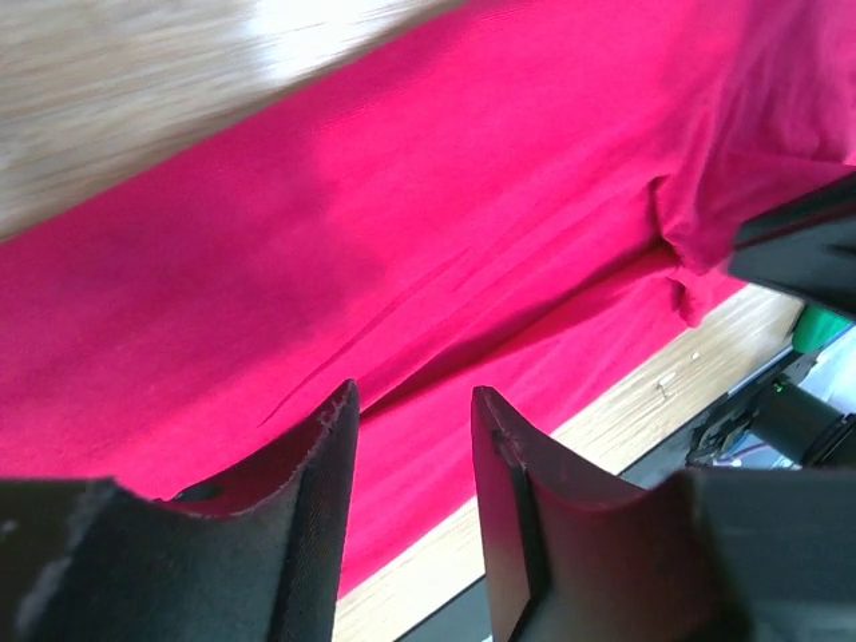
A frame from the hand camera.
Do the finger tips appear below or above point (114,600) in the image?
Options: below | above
above
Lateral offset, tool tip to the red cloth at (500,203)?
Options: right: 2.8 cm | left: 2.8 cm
right: 2.8 cm
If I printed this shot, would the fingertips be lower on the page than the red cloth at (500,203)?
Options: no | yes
yes
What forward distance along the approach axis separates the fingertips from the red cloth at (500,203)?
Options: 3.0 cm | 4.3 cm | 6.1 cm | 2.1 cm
6.1 cm
